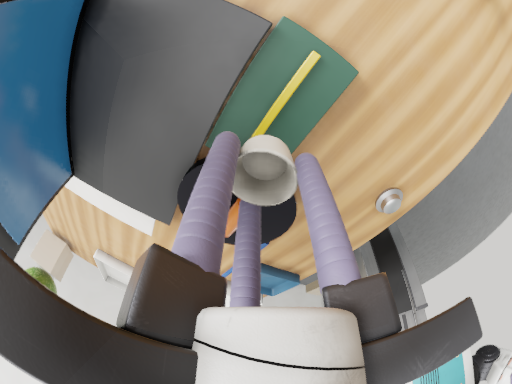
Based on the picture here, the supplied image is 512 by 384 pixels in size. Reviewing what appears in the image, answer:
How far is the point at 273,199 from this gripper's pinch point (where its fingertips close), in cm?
2.5

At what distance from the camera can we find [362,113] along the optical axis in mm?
201

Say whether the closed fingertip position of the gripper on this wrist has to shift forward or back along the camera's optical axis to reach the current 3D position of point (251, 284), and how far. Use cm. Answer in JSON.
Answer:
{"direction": "back", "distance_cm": 4.4}

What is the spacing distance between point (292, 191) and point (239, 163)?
0.141 feet

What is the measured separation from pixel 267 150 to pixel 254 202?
0.148 ft

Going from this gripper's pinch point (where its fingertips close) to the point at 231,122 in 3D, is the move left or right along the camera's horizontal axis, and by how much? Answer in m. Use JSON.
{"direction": "left", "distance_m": 0.032}

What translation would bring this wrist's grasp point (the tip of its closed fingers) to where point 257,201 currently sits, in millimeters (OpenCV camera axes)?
(-3, 25, 3)

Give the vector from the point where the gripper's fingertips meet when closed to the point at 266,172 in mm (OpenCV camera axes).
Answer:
(4, 3, 9)

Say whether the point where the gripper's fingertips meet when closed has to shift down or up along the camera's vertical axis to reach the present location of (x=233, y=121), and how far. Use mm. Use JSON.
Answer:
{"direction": "up", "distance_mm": 64}

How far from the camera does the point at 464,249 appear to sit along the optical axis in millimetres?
1828

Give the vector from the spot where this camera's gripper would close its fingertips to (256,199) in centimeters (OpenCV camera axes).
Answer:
(-0.4, 2.3, 0.4)

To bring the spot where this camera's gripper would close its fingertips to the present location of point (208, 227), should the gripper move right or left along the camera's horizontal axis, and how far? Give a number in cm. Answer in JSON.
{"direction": "left", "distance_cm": 1.9}

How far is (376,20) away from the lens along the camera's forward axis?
12.3 centimetres

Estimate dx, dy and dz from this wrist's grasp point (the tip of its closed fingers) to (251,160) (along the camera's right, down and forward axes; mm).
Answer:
(-7, -5, 3)

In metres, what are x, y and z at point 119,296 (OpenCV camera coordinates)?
(-1.109, 0.849, 1.152)

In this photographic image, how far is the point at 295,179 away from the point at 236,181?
0.042 metres

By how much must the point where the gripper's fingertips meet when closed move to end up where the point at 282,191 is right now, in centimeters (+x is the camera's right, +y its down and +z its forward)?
(1.5, 1.8, 0.0)

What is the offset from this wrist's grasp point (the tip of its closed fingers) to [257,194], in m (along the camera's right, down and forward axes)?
(-0.003, 0.020, 0.006)

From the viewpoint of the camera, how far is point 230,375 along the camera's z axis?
0.084ft

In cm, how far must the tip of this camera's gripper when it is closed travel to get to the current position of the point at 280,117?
9.8
